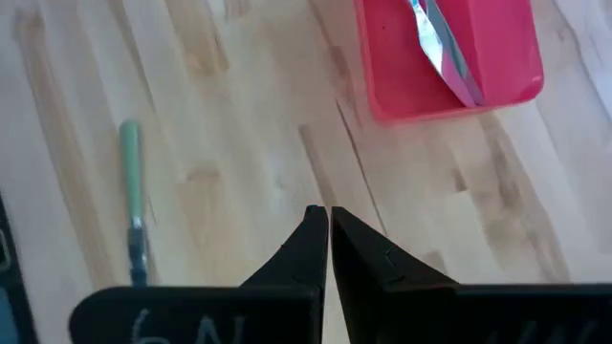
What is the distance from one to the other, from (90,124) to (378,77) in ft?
0.979

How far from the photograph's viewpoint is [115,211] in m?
0.313

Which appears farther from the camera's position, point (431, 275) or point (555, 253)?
point (555, 253)

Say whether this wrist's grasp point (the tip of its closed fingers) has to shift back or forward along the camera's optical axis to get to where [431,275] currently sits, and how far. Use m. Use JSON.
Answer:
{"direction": "back", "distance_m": 0.046}

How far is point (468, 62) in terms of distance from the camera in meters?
0.294

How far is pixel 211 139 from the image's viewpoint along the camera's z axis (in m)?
0.311

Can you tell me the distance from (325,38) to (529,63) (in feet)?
0.572

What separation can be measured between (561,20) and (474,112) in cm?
12.1

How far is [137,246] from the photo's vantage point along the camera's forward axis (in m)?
0.308

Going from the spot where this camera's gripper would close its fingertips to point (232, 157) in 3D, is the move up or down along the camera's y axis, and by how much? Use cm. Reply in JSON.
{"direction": "up", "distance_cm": 3.1}

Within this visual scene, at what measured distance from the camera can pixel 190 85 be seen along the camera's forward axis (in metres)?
0.316

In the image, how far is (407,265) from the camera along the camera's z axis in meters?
0.067

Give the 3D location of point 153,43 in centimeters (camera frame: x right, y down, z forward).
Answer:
(-15.7, -13.1, 32.2)

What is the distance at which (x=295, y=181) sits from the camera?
11.88 inches

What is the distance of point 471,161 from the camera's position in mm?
290

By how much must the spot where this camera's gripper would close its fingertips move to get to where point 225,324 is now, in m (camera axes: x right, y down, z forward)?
(-0.020, -0.001, -0.074)

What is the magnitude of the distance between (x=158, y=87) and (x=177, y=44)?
49 millimetres

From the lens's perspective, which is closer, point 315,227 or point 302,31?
point 315,227

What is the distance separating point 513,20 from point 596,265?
0.228 metres

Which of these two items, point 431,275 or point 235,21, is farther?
point 235,21

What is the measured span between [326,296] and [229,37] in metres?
0.273

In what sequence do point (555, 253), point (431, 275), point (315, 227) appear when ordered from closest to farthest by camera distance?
1. point (431, 275)
2. point (315, 227)
3. point (555, 253)

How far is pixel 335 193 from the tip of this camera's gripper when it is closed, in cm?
19.0

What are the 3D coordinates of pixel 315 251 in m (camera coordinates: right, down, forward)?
(0.003, 0.019, 0.072)

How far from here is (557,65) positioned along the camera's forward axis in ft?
0.948

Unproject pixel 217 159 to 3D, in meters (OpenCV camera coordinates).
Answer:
(-0.086, -0.010, 0.309)

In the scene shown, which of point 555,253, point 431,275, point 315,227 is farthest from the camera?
point 555,253
